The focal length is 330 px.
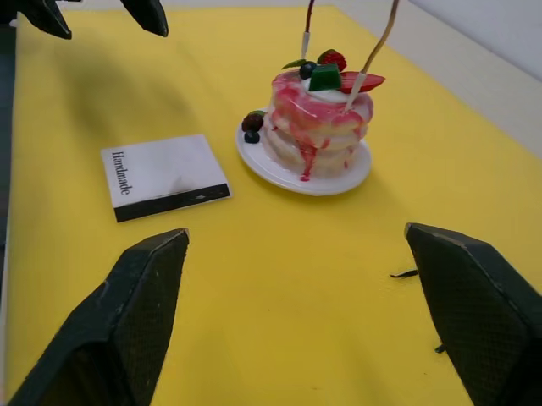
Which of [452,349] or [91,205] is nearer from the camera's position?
[452,349]

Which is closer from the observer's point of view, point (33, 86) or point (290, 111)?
point (290, 111)

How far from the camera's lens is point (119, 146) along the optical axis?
273 millimetres

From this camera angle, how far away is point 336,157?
0.26m

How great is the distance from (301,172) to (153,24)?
15.8 cm

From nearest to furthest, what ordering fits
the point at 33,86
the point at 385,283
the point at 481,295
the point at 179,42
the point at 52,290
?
the point at 481,295 < the point at 52,290 < the point at 385,283 < the point at 33,86 < the point at 179,42

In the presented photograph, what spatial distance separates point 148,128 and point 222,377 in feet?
0.71

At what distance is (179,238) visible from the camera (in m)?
0.10

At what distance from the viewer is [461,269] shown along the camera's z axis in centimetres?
7.4

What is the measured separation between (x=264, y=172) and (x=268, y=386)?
15.4 centimetres

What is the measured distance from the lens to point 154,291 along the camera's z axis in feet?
0.24

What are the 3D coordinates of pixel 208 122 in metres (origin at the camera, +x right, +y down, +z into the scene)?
(-0.059, -0.076, 0.316)

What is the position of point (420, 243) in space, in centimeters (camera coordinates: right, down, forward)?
(4.3, 1.2, 9.4)

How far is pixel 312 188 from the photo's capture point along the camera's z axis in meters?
0.27

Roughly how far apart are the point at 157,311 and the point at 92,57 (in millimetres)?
376

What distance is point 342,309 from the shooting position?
20.9 centimetres

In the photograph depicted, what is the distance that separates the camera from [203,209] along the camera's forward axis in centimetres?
24.5

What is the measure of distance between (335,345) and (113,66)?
348 mm

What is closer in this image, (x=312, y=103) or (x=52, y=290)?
(x=52, y=290)

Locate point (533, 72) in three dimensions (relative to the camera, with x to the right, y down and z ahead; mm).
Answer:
(489, -243, 608)

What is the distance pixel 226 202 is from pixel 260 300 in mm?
83

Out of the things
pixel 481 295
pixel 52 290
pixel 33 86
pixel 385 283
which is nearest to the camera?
pixel 481 295

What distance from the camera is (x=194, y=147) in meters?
0.28
